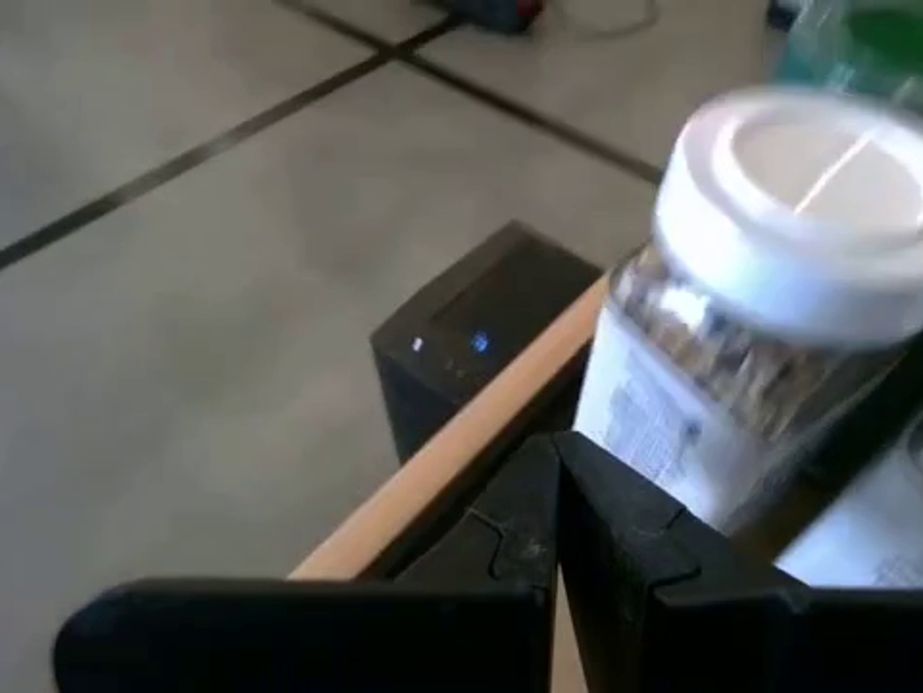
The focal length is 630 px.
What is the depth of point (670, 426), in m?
0.116
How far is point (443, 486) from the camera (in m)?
0.207
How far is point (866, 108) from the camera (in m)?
0.098
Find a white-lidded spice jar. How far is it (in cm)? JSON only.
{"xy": [829, 210], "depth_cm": 8.4}
